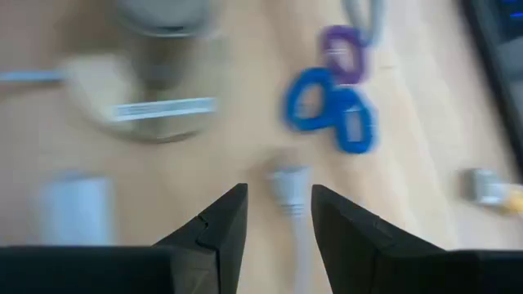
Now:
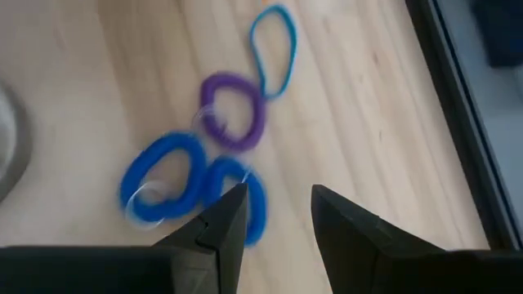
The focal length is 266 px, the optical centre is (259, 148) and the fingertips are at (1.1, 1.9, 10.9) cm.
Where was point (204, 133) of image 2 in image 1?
[329, 71]
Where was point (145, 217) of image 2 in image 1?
[301, 126]
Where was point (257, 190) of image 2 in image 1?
[367, 113]
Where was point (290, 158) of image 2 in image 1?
[383, 94]
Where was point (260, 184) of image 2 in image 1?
[368, 110]
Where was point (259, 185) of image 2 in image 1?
[367, 110]
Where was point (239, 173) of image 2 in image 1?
[354, 101]
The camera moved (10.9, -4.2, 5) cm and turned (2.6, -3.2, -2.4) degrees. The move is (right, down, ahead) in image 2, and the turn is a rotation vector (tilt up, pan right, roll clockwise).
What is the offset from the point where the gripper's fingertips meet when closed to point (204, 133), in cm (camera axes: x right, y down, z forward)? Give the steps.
Same point in image 1: (329, 71)
Lens distortion: small
With the camera's turn undone = (329, 71) rotated by (-2.6, 3.2, 2.4) degrees = (347, 86)
Shift in x = 347 - 204 = 143 px
Pixels from centre = 347 - 259 = 88 px
Depth = (focal length * move right - pixels from centre * move ahead) / shift = (266 * 10.9 - 88 * 5) / 143 = (2899.4 - 440) / 143 = 2459.4 / 143 = 17.2 cm
Right of the camera = (x - centre x) * depth / focal length = (204 - 259) * 17.2 / 266 = -3.6 cm
Down from the camera = (y - centre y) * depth / focal length = (133 - 148) * 17.2 / 266 = -1.0 cm
From the fingertips = (right, down, depth) - fingertips = (-3.6, -1.0, 17.2) - (1.1, 1.9, 10.9) = (-4.7, -2.9, 6.3) cm
Would the fingertips close on that exact spot? no
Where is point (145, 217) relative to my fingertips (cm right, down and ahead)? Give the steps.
Same point in image 1: (301, 126)
Lens distortion: small
With the camera's turn undone = (301, 126) rotated by (-2.6, 3.2, 2.4) degrees = (317, 140)
Shift in x = 317 - 145 = 172 px
Pixels from centre = 317 - 259 = 58 px
Depth = (focal length * move right - pixels from centre * move ahead) / shift = (266 * 10.9 - 58 * 5) / 172 = (2899.4 - 290) / 172 = 2609.4 / 172 = 15.2 cm
Right of the camera = (x - centre x) * depth / focal length = (145 - 259) * 15.2 / 266 = -6.5 cm
Down from the camera = (y - centre y) * depth / focal length = (217 - 148) * 15.2 / 266 = 3.9 cm
From the fingertips = (right, down, depth) - fingertips = (-6.5, 3.9, 15.2) - (1.1, 1.9, 10.9) = (-7.6, 2.0, 4.3) cm
Would the fingertips close on that exact spot? no
